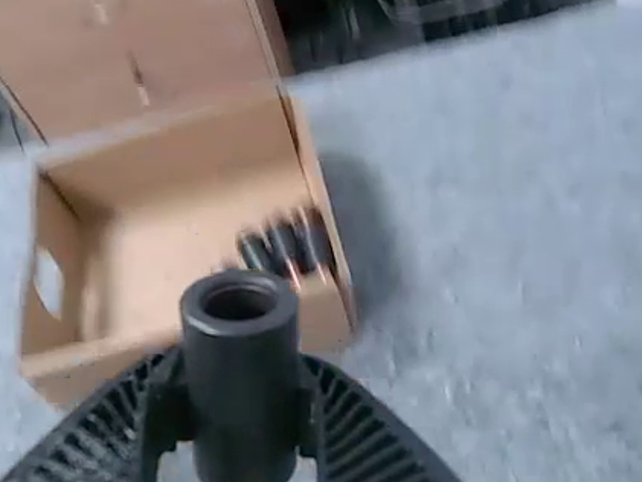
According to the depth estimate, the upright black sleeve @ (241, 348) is 11cm from the camera.
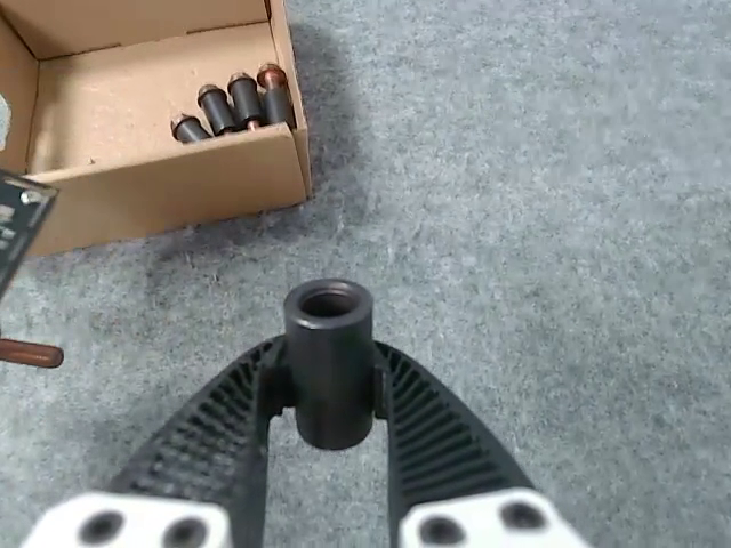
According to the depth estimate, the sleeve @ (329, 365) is 11cm from the camera.
